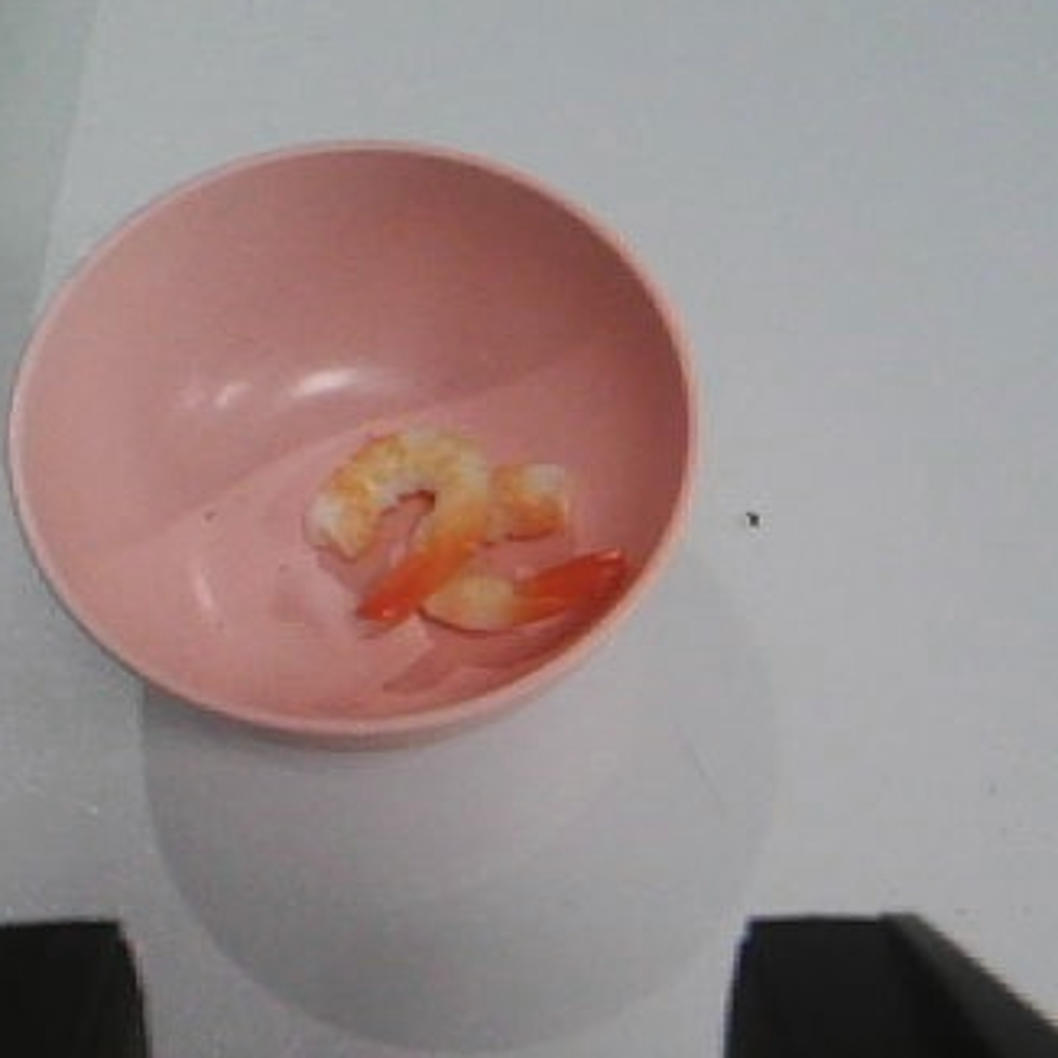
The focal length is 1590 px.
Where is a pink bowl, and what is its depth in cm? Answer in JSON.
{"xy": [313, 303], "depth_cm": 35.9}
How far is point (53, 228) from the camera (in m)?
0.406
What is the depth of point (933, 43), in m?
0.428
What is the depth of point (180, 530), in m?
0.348
